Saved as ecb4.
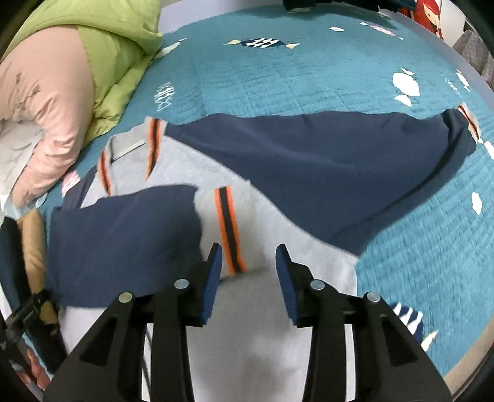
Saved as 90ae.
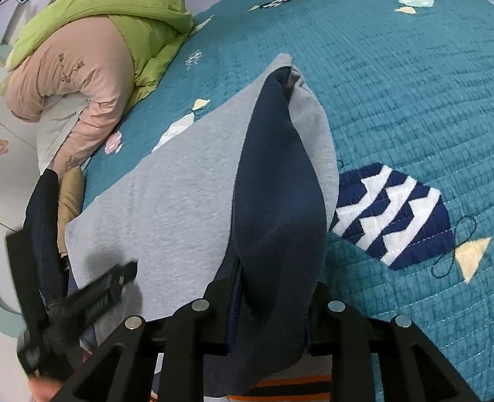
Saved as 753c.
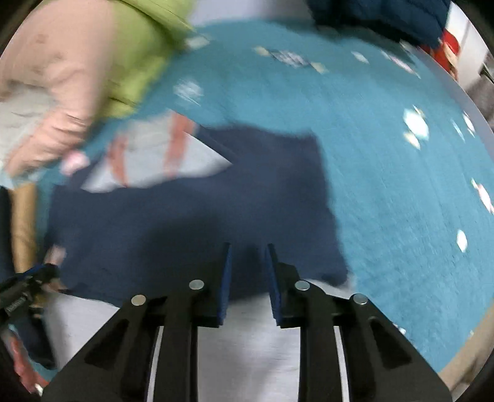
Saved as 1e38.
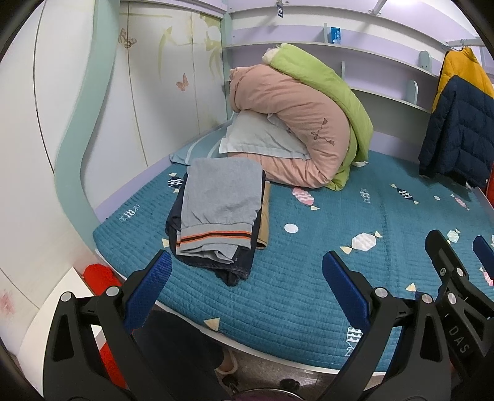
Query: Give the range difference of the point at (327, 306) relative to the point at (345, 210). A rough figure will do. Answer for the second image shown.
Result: -3 inches
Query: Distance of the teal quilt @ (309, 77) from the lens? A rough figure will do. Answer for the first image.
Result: 9 inches
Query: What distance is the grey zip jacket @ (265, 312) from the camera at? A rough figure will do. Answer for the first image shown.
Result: 6 inches
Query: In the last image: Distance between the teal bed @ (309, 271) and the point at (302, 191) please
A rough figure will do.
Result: 13 inches
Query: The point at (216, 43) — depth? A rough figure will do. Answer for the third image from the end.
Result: 16 inches
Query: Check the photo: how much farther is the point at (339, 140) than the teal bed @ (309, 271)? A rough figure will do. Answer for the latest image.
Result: 7 inches
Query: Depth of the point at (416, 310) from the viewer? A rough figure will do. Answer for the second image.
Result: 4 inches
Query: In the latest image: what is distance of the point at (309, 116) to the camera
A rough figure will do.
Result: 23 inches
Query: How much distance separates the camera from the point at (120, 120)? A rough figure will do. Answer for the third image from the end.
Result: 20 inches
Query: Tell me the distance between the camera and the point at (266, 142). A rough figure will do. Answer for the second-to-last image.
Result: 9 inches
